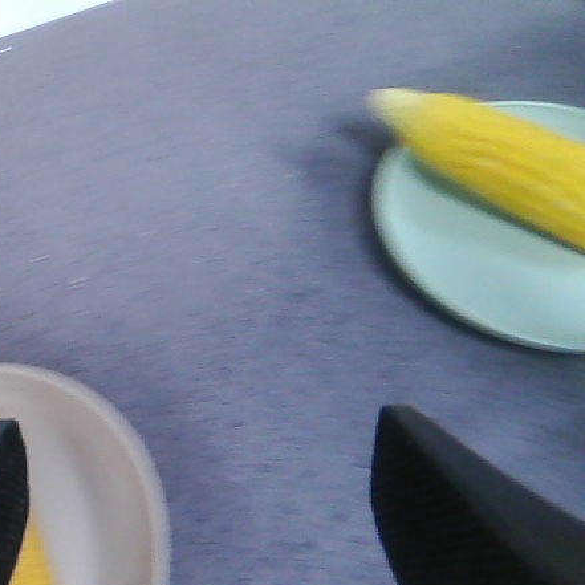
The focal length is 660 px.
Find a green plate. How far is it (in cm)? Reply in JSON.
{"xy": [527, 291], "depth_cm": 35.1}
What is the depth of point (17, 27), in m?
0.555
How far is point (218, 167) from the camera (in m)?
0.430
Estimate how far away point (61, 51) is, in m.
0.526
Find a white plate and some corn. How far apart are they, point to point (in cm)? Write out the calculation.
White plate: at (97, 494), depth ≈ 28.9 cm
Corn: at (565, 189), depth ≈ 35.6 cm
Offset across the image ≈ 27.9 cm
Depth offset = 35.6 - 28.9 = 6.7 cm
Straight-line distance = sqrt(offset across the image^2 + depth offset^2) = sqrt(27.9^2 + 6.7^2) = 28.7 cm
